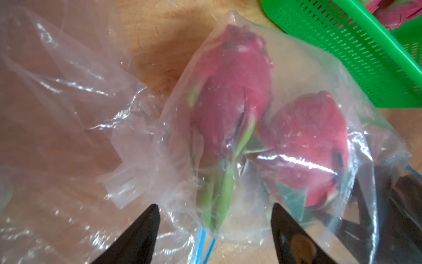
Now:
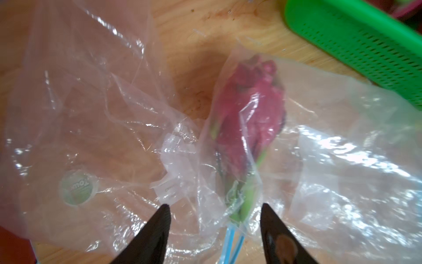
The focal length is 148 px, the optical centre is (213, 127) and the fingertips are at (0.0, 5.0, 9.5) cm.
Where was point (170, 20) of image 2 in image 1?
out of view
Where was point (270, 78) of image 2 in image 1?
[261, 45]
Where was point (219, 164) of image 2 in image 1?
[193, 145]
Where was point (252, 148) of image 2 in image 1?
[238, 121]
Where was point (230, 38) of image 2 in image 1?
[205, 14]
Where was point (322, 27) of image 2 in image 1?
[298, 13]
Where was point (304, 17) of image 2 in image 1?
[281, 1]
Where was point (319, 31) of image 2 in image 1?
[295, 18]
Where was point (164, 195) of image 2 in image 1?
[118, 191]
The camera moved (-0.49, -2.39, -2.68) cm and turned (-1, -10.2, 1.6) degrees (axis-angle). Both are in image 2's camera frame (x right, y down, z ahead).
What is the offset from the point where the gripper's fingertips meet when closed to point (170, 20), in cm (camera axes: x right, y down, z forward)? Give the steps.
Same point in image 1: out of view, so can't triangulate
Estimated depth ≈ 23.5 cm
Right of the camera ≈ -6.8 cm
Down from the camera ≈ -16.0 cm
Offset = (right, down, depth) - fingertips = (-6.8, -16.0, 23.5) - (0.0, 5.0, 9.5) = (-6.8, -21.0, 14.0) cm
Is that point where the fingertips would close? no
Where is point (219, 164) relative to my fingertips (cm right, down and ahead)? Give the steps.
Same point in image 1: (193, 145)
Lens distortion: small, but non-square pixels can throw off triangulation
Estimated depth ≈ 17.3 cm
Right of the camera ≈ 0.8 cm
Down from the camera ≈ 4.0 cm
Offset = (right, down, depth) - fingertips = (0.8, 4.0, 17.3) - (0.0, 5.0, 9.5) = (0.8, -1.0, 7.8) cm
Is that point where the fingertips would close? no
